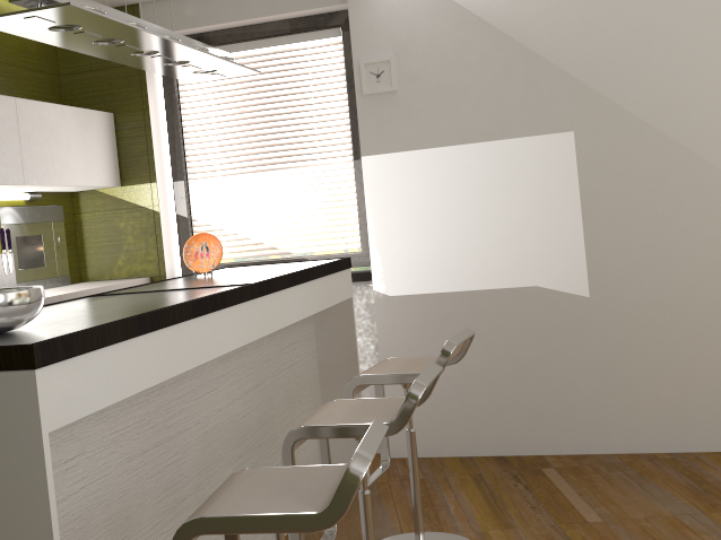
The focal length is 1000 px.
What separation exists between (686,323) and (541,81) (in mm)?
1401

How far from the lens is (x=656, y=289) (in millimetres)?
5123

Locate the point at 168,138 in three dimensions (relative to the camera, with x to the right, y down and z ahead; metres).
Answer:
(-1.14, -0.79, 5.91)

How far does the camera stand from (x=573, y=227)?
519cm

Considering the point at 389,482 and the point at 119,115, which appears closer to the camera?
the point at 389,482

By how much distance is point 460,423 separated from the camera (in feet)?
17.7

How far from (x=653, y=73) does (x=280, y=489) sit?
11.6 feet

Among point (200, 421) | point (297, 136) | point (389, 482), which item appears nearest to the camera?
point (200, 421)

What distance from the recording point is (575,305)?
17.1 ft

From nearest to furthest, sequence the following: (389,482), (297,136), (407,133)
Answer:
1. (389,482)
2. (407,133)
3. (297,136)

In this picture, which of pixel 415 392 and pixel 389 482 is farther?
pixel 389 482

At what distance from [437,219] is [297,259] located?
3.01 feet

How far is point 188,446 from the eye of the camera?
332 centimetres

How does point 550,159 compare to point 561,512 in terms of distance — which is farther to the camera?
point 550,159

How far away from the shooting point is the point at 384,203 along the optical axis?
5.38 meters

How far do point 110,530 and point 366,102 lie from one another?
317 cm

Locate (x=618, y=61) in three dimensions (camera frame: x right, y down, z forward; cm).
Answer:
(127, -103, 508)

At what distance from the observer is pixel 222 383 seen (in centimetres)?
367

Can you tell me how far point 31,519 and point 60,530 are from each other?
43 centimetres

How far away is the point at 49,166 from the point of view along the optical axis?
502 centimetres

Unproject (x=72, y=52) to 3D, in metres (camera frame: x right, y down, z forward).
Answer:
(-1.70, -1.29, 5.83)

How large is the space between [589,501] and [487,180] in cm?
171

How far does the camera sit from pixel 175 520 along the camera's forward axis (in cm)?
318
